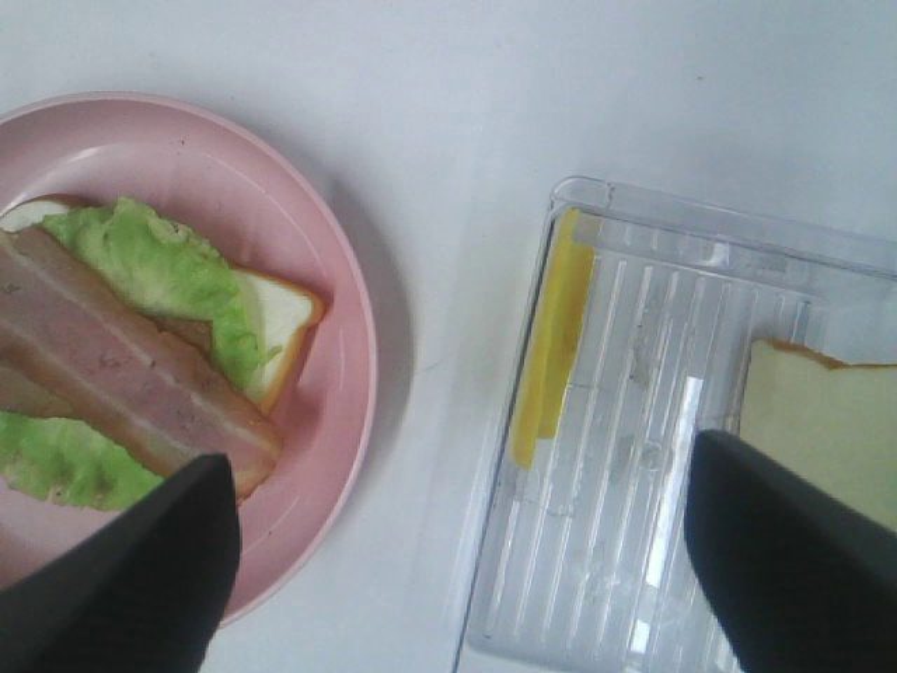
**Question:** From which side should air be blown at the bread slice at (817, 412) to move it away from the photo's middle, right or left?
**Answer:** left

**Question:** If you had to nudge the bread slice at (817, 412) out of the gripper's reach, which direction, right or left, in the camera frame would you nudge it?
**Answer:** right

